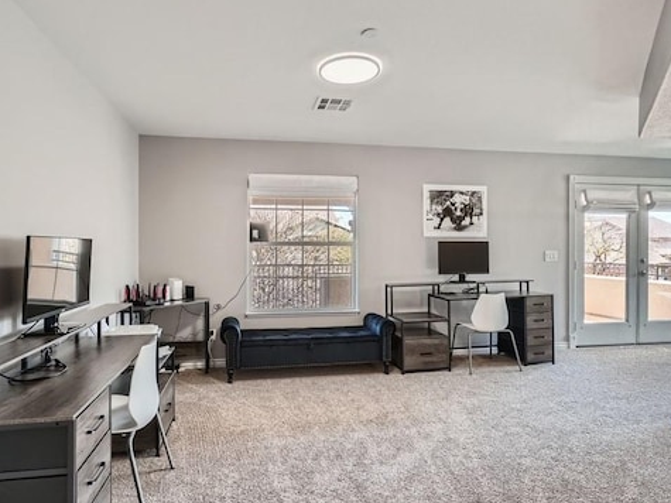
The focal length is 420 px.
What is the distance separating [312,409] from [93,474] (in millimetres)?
2077

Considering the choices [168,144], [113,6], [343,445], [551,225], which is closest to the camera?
[113,6]

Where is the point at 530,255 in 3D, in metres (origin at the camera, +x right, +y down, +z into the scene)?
(2.45, 0.04, 5.45)

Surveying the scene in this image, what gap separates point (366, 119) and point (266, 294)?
86.8 inches

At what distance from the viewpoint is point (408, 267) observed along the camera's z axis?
508 cm

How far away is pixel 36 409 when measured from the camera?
1.43m

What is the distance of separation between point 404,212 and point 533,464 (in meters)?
3.01

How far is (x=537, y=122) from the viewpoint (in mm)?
4099

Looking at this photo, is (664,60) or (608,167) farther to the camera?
(608,167)

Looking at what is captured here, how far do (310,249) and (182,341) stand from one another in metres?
1.72

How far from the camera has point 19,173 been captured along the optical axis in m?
2.03

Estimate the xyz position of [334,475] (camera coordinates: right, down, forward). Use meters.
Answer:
(-0.01, 1.29, 2.46)

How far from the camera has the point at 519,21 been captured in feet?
7.50

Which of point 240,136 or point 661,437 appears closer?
point 661,437

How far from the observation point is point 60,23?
2149 mm

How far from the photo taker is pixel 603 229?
18.5 ft

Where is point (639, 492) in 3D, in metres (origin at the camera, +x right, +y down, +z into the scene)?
(1.64, 1.30, 2.40)

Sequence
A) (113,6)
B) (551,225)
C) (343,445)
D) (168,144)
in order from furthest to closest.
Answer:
(551,225), (168,144), (343,445), (113,6)

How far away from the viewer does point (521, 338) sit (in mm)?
4930

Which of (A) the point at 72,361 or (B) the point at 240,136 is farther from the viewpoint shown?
(B) the point at 240,136

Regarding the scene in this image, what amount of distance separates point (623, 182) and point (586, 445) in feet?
13.4

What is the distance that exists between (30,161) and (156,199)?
233 centimetres

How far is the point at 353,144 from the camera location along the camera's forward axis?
491 cm
